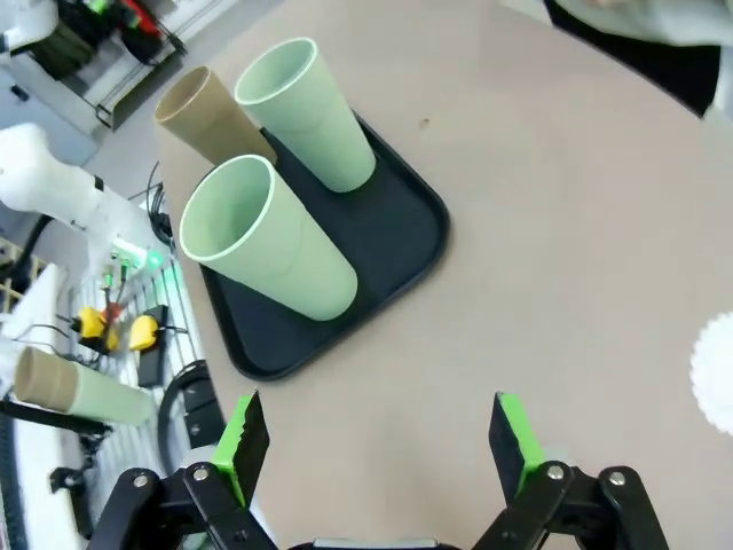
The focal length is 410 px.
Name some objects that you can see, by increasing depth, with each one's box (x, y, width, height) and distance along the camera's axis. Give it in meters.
- white scalloped doily: [691, 313, 42, 122]; 0.244 m
- light green cup: [234, 38, 142, 154]; 0.305 m
- light green cup: [180, 155, 177, 166]; 0.334 m
- brown cup: [155, 66, 122, 99]; 0.385 m
- black tray: [202, 119, 247, 261]; 0.404 m
- brown cup: [14, 347, 64, 65]; 0.443 m
- light green cup: [68, 363, 88, 62]; 0.539 m

